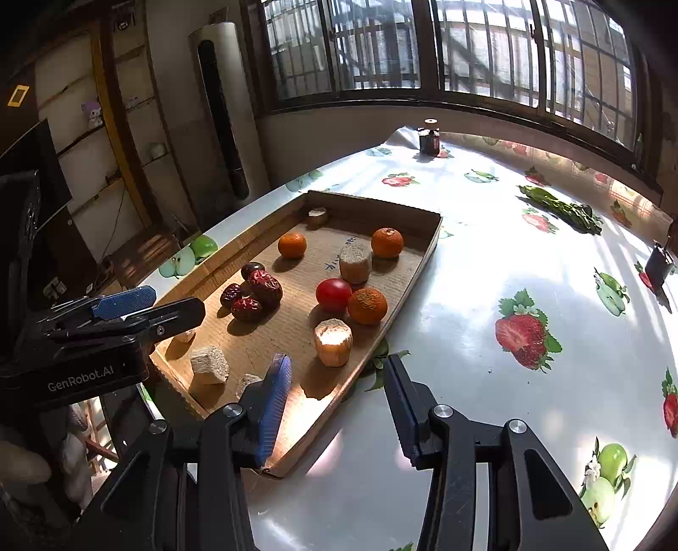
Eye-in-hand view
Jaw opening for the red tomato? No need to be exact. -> 3 centimetres
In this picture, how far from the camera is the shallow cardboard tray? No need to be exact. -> 18 centimetres
